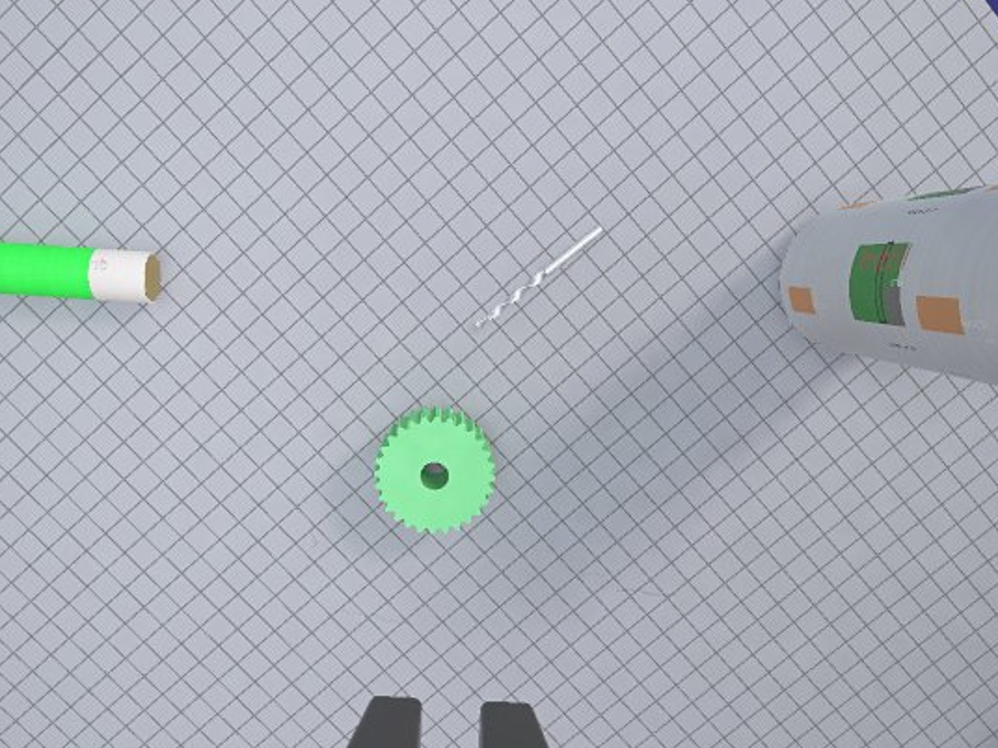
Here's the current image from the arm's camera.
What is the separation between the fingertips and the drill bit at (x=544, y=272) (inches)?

8.0 in.

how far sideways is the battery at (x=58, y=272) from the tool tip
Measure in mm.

Left: 139 mm.

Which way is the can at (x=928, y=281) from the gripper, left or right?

Right.

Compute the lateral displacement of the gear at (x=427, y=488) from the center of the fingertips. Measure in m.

Left: 0.012 m.

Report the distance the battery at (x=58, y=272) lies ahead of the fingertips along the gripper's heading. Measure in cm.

16.5 cm.

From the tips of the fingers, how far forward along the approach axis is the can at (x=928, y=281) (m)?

0.096 m.

